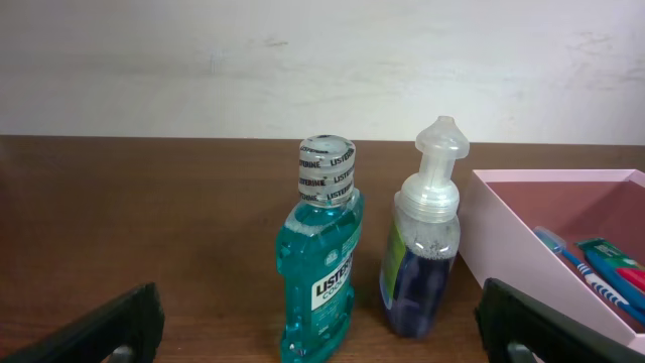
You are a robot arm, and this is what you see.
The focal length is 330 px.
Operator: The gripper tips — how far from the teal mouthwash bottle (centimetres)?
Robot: 8.6
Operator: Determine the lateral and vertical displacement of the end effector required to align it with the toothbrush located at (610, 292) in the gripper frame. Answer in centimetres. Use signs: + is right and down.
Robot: [27.9, 16.3]
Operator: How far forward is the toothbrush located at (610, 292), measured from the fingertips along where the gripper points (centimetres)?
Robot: 16.5
